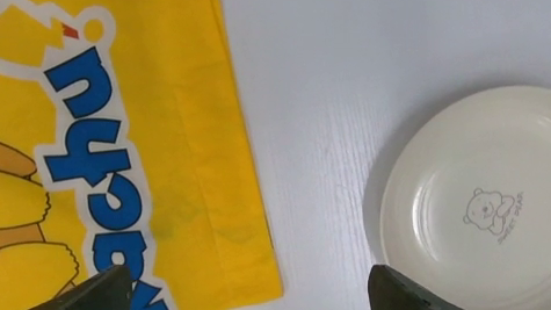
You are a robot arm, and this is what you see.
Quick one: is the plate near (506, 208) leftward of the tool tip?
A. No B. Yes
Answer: A
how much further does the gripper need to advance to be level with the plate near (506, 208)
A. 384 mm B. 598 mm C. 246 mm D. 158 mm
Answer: D
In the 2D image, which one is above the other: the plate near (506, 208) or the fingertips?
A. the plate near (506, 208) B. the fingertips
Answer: A
